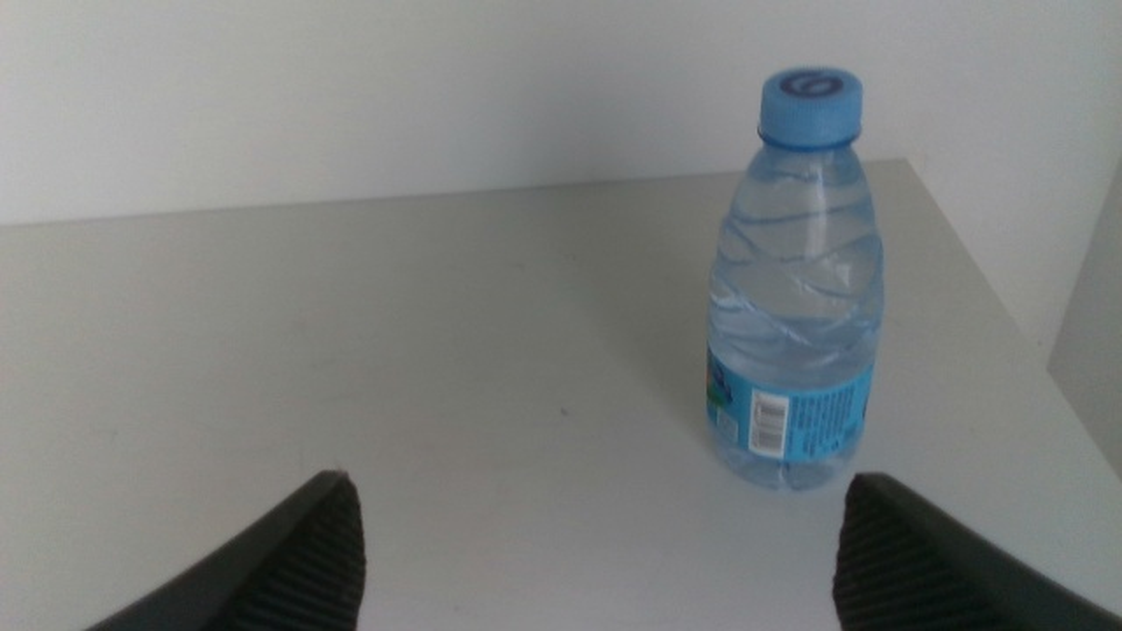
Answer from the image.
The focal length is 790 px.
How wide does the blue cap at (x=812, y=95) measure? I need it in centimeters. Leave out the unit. 3.0
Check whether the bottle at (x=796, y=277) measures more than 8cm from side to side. no
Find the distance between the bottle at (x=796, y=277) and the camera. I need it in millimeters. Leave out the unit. 280
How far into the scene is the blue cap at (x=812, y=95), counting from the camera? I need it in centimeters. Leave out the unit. 25.1
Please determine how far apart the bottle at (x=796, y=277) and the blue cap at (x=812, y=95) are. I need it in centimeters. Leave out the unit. 6.3
